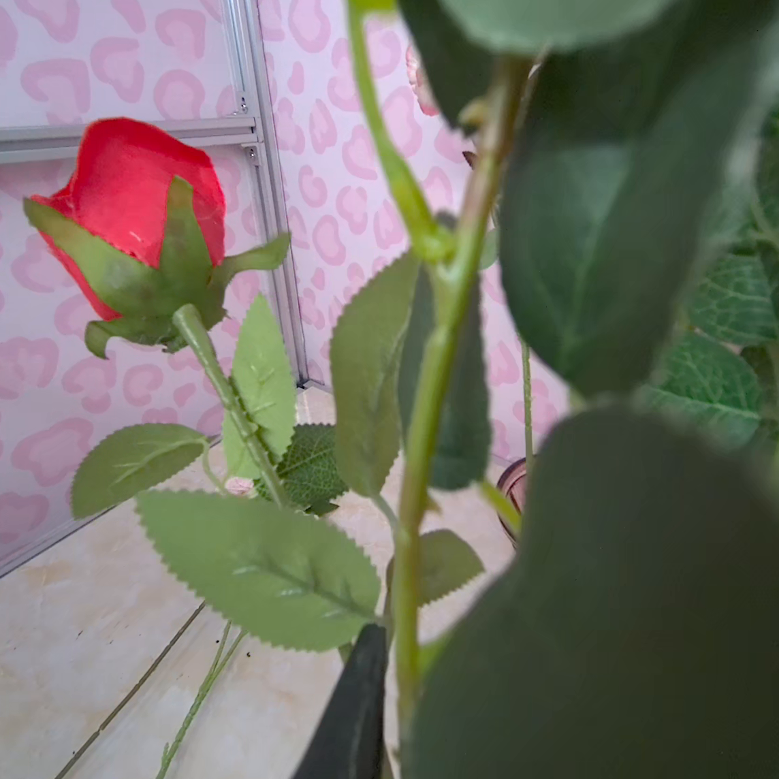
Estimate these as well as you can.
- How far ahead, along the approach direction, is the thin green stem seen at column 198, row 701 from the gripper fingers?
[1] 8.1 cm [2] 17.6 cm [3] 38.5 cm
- 2
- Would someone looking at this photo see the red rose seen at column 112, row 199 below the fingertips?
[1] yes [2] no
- 2
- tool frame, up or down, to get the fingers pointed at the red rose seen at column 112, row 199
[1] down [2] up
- 2
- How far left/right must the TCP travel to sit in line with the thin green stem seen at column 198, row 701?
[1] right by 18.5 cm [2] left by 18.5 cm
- 2
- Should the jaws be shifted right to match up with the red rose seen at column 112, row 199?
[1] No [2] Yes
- 1
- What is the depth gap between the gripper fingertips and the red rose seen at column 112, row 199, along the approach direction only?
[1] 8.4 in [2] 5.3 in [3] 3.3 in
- 3
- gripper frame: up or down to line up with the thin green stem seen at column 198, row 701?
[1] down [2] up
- 1
